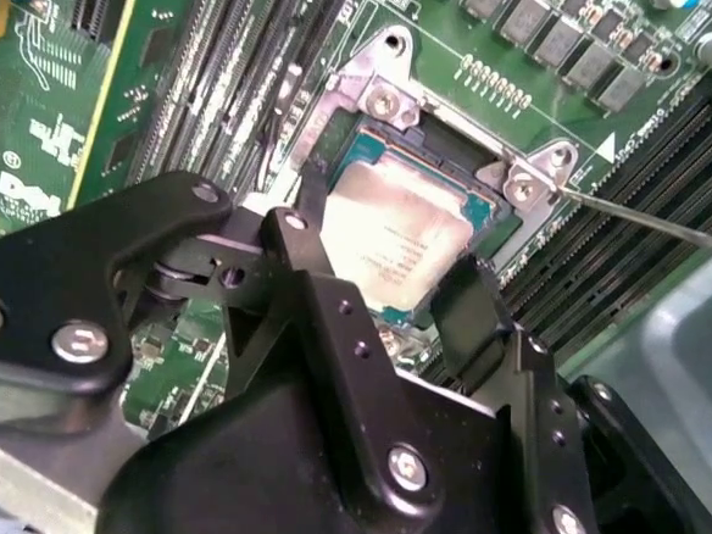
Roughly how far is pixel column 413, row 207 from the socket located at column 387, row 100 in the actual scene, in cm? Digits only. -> 3.1
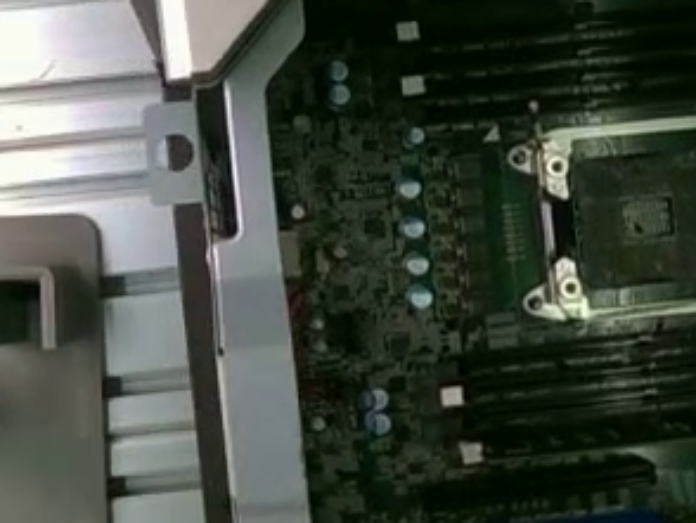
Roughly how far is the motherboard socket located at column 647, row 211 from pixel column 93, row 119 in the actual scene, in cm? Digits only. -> 21.9
